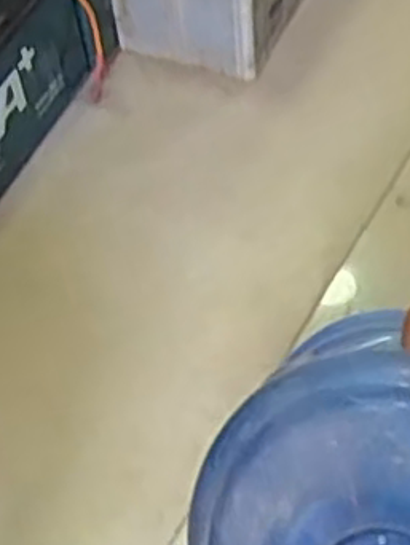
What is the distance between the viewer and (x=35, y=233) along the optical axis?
0.88 metres

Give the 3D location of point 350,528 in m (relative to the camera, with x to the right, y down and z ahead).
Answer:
(0.062, 0.110, 0.439)

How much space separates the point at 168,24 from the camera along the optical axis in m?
0.97

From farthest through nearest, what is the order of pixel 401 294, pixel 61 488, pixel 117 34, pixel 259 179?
pixel 117 34
pixel 259 179
pixel 401 294
pixel 61 488

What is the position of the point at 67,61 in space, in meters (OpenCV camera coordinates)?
(-0.149, -0.230, 1.010)

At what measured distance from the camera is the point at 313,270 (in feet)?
2.90

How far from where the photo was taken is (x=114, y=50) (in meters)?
1.03

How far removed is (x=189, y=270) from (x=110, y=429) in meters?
0.17

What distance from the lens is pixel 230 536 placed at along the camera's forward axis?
46.4 centimetres

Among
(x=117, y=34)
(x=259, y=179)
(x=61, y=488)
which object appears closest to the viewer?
(x=61, y=488)

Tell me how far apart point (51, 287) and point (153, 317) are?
96 mm

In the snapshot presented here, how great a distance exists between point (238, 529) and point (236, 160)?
0.54 m

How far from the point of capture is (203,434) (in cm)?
80.0

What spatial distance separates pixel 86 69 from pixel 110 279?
29.7cm

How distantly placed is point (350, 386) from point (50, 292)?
1.448 feet

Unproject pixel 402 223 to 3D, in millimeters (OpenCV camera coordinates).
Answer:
(184, -47, 913)

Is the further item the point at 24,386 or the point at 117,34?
the point at 117,34

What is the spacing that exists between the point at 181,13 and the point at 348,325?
1.409ft

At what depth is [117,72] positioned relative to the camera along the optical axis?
39.87 inches

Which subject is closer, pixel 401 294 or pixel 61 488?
pixel 61 488

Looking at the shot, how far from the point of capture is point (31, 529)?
2.479ft

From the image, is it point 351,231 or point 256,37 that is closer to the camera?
point 351,231

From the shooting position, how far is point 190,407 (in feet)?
2.67
